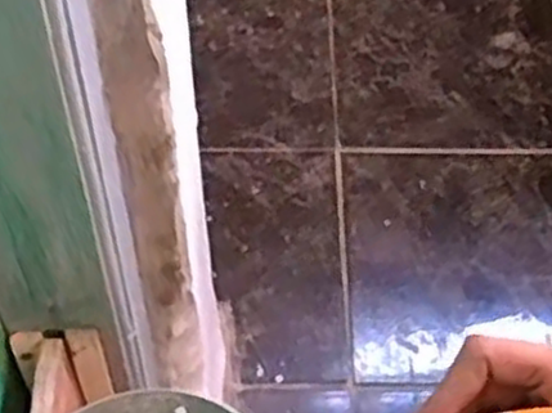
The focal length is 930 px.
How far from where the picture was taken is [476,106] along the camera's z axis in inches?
44.63

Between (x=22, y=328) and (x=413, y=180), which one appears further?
(x=413, y=180)

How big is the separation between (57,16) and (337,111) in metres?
0.768

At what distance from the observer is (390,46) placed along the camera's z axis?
1189 mm

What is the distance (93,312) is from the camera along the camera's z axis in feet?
1.791

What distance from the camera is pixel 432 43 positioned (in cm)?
119.7

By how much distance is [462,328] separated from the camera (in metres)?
0.937

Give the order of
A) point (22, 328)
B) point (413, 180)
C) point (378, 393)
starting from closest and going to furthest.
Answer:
point (22, 328) < point (378, 393) < point (413, 180)

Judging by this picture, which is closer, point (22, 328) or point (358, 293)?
point (22, 328)

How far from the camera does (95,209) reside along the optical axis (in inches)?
18.55

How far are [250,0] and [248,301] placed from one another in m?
0.474

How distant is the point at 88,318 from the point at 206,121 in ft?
1.910

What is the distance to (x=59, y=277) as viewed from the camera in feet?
1.700

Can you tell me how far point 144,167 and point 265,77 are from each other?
646mm

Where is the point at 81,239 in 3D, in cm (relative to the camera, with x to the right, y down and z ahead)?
(-10.1, 1.7, 48.8)

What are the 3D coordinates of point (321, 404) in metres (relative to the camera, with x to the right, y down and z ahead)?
(0.043, 0.191, 0.895)

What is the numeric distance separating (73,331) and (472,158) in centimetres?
63.4

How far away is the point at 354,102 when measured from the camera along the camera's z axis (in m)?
1.132

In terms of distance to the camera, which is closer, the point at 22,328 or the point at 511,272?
the point at 22,328

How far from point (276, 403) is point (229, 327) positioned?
9.1 centimetres

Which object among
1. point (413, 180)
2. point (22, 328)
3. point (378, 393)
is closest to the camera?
point (22, 328)

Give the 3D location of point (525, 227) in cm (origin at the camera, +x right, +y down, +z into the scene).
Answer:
(27.4, 2.3, 101.6)

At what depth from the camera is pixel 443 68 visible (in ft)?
3.836
